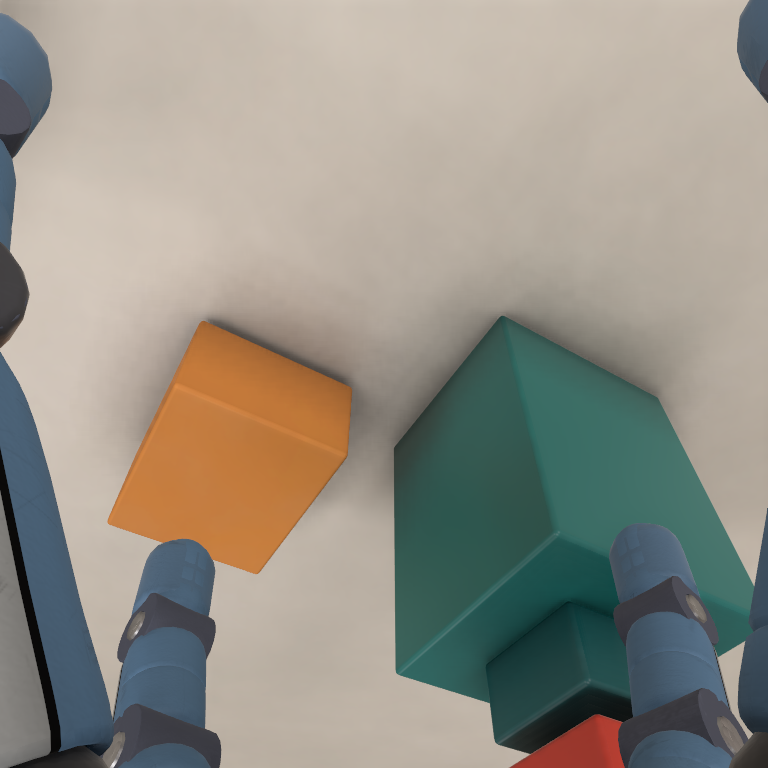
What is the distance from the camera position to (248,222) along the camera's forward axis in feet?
0.93

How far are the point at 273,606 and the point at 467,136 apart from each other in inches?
13.19

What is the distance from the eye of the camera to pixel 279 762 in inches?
23.79

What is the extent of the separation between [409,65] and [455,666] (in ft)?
0.75

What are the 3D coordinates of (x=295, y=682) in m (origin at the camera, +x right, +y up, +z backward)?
(-0.069, -0.233, -0.517)

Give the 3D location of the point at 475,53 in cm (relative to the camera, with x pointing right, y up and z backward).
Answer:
(3.3, 12.1, -24.2)

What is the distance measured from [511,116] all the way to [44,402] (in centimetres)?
26.8

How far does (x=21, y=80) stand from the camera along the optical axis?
0.09 metres

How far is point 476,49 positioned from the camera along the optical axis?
241mm

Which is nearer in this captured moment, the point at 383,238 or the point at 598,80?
the point at 598,80

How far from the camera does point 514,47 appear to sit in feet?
0.79

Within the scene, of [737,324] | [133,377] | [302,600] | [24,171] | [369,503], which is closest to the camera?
[24,171]

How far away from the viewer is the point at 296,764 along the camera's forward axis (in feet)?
1.99

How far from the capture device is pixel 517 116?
0.26 meters

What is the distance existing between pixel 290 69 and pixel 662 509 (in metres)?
0.22

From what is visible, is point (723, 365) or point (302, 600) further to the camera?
point (302, 600)

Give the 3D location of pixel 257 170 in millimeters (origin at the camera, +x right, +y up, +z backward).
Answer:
(-51, 87, -269)

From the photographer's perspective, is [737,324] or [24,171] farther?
[737,324]

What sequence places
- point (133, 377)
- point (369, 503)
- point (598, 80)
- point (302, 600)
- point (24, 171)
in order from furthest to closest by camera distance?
1. point (302, 600)
2. point (369, 503)
3. point (133, 377)
4. point (24, 171)
5. point (598, 80)

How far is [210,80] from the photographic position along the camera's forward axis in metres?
0.25

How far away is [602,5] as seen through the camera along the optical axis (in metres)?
0.23

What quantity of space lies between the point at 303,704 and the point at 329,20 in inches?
19.52

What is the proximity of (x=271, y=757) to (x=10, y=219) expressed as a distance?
0.63 metres
